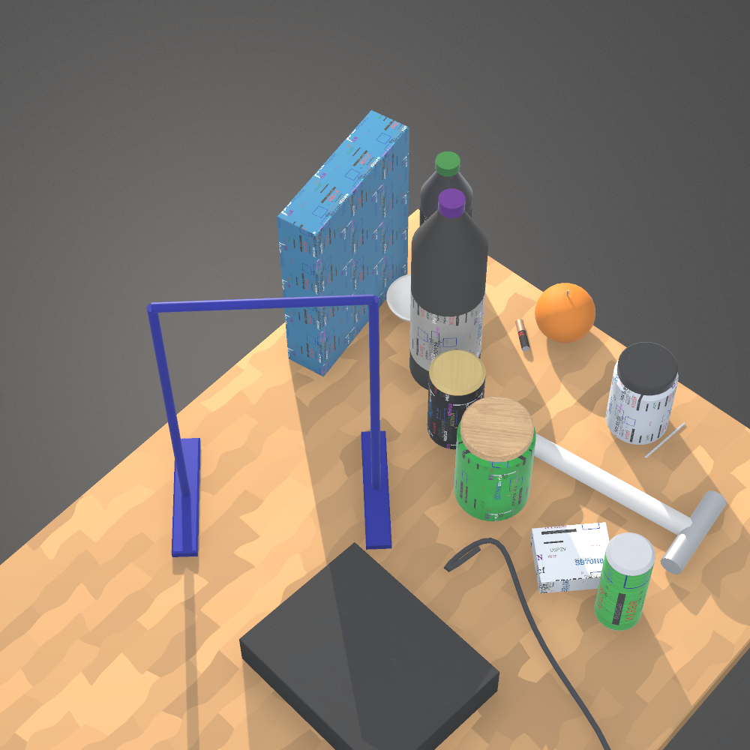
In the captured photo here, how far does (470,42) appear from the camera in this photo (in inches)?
145.24

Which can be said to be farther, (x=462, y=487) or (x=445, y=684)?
(x=462, y=487)

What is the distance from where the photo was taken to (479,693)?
71.62 inches

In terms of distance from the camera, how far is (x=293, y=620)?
6.111ft

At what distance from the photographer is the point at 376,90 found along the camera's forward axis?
3605 millimetres

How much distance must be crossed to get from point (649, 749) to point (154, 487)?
65.1cm

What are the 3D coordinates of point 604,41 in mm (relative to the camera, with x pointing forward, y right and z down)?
(3687, 500, -725)

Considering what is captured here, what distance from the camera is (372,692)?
181.1 cm

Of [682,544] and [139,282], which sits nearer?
[682,544]

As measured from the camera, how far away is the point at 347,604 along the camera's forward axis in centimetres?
187.4

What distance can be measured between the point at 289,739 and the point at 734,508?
591 millimetres

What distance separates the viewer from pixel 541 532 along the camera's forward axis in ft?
6.40

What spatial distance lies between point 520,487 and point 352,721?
0.34 metres

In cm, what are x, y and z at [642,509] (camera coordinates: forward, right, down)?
(197.7, 31.2, 15.7)

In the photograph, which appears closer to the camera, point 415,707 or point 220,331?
point 415,707

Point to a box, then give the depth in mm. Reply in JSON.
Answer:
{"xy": [368, 660], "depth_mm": 1834}

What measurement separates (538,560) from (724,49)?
2049 mm

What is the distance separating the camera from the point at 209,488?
2.02 meters

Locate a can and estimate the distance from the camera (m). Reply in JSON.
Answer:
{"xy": [452, 393], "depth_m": 1.954}
